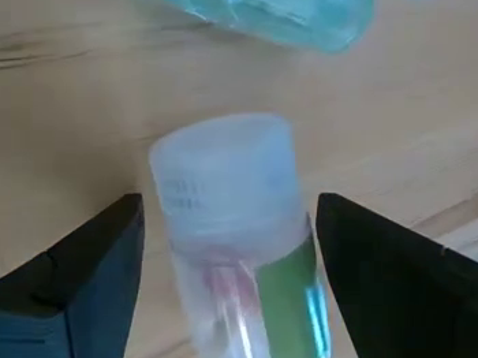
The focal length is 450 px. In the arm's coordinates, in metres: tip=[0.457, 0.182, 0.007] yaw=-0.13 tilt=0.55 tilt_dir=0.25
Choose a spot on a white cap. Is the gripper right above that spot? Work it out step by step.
White cap: pixel (224, 179)
Spot straight below the gripper: (238, 211)
Error right in the picture ≈ -0.014 m
Error up in the picture ≈ 0.013 m
Picture right, in the arm's axes = (cos(yaw), sin(yaw)) = (cos(-0.13), sin(-0.13)) = (0.992, -0.130)
Picture up, in the arm's axes = (-sin(yaw), cos(yaw)) = (0.130, 0.992)
Move = error right × picture right + error up × picture up = -0.014 × (0.992, -0.130) + 0.013 × (0.130, 0.992) = (-0.012, 0.015) m
New position = tip + move = (0.457, 0.182) + (-0.012, 0.015) = (0.445, 0.197) m
Length of the move = √((-0.012)² + 0.015²) = 0.019 m
Lined up (within 0.02 m)? 0.019 < 0.02, so yes
